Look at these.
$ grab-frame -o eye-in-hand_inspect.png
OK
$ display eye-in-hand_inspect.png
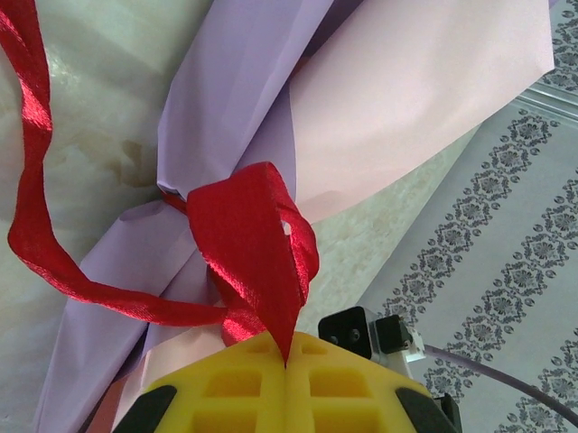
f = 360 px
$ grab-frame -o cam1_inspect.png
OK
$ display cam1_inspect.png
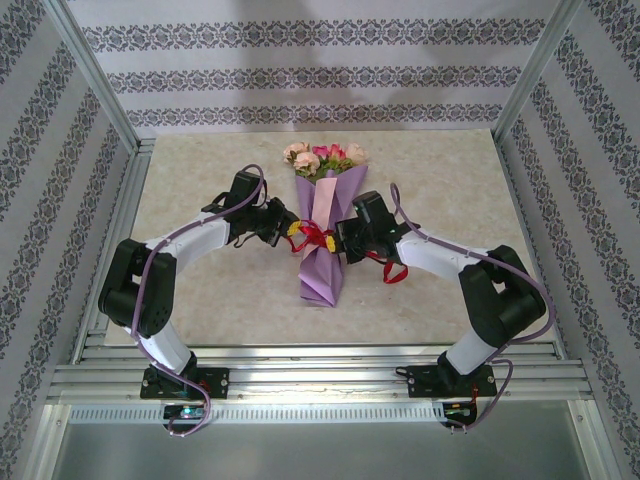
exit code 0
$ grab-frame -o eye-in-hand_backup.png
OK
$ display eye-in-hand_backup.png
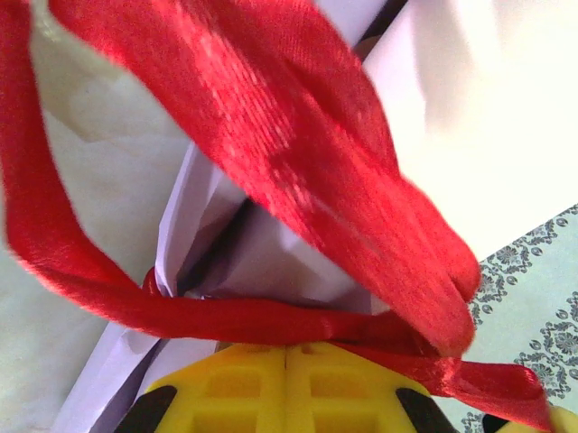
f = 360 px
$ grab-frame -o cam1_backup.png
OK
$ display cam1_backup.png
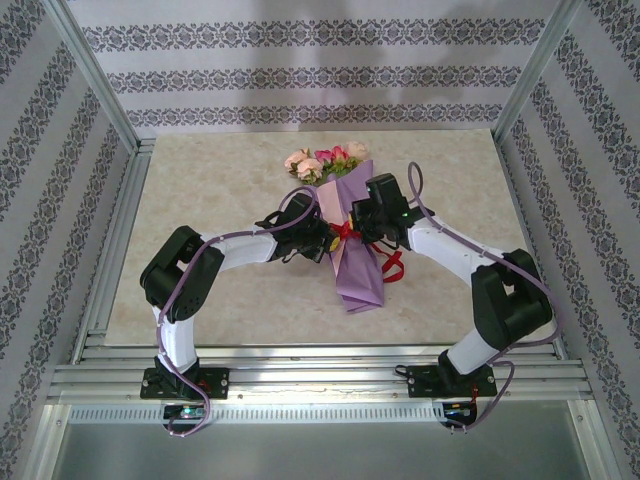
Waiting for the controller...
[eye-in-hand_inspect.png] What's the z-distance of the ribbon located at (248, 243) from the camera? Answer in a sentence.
The camera is 75 millimetres from the ribbon located at (248, 243).

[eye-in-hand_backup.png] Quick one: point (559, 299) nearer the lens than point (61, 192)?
no

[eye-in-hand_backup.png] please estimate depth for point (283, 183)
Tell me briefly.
About 67 millimetres.

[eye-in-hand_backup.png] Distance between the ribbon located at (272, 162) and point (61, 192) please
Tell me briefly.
48 millimetres or so.

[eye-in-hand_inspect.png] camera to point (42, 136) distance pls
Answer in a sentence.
That's 120 millimetres.

